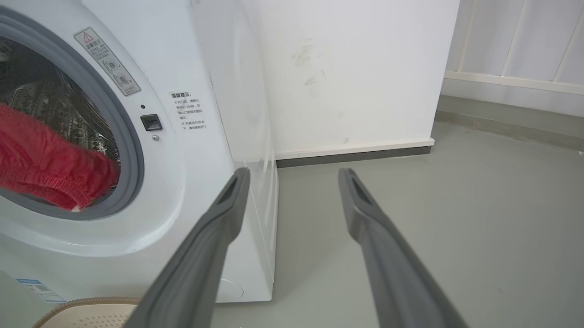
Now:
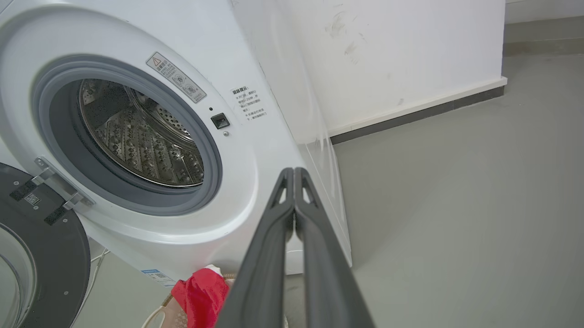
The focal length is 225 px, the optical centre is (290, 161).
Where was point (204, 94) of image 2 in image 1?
[138, 89]
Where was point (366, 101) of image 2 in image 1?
[316, 133]
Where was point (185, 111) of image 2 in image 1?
[110, 102]
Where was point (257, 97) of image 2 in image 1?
[199, 107]
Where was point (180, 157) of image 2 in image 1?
[103, 150]
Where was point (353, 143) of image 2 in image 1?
[298, 170]
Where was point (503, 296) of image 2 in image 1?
out of view
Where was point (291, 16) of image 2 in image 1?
[261, 35]
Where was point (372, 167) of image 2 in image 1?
[311, 197]
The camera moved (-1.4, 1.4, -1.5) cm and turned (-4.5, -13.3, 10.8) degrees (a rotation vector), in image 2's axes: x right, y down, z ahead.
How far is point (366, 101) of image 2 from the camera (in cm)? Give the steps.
Match in image 1: (316, 133)
Lens distortion: small
With the camera's turn undone = (316, 133) rotated by (4.5, 13.3, -10.8) degrees = (364, 103)
Parallax in x = 364 - 366 = -2 px, too small to triangulate
Depth ~ 89.6 cm
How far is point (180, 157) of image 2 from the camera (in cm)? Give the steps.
Match in image 1: (103, 150)
Lens distortion: small
With the camera's turn undone = (103, 150) rotated by (4.5, 13.3, -10.8) degrees = (177, 161)
Parallax in y = 161 - 157 = 4 px, too small to triangulate
Depth ~ 77.5 cm
